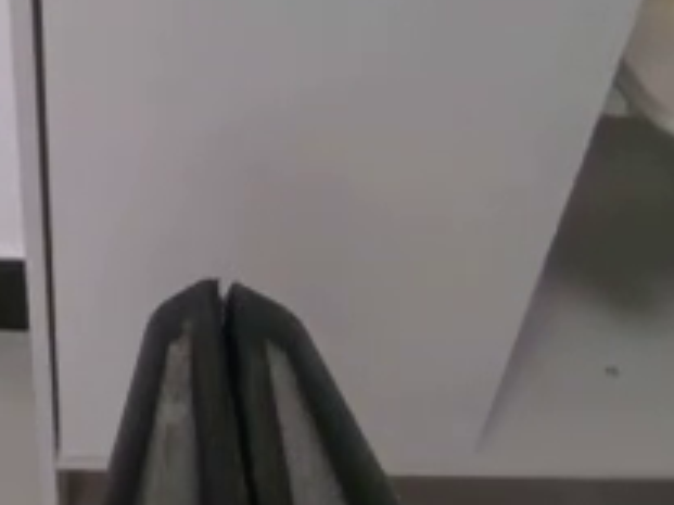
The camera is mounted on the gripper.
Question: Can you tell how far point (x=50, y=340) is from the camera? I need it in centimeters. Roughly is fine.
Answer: 47 cm

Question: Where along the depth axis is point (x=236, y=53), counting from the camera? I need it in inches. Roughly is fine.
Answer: 16 in

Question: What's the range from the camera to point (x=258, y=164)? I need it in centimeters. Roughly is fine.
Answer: 44 cm

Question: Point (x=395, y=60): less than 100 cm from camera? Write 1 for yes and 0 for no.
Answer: 1

